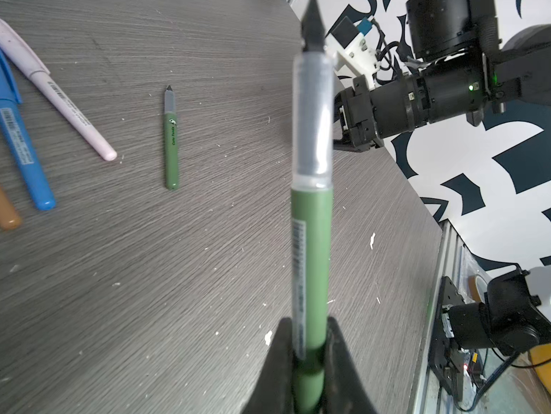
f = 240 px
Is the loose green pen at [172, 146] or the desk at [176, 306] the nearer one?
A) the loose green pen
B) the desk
B) the desk
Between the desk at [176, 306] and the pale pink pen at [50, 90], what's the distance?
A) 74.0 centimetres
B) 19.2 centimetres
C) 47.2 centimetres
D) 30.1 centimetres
B) 19.2 centimetres
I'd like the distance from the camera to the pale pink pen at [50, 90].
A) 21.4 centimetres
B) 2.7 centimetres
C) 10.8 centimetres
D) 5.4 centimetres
A) 21.4 centimetres
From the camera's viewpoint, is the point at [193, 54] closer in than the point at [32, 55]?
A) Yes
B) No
B) No
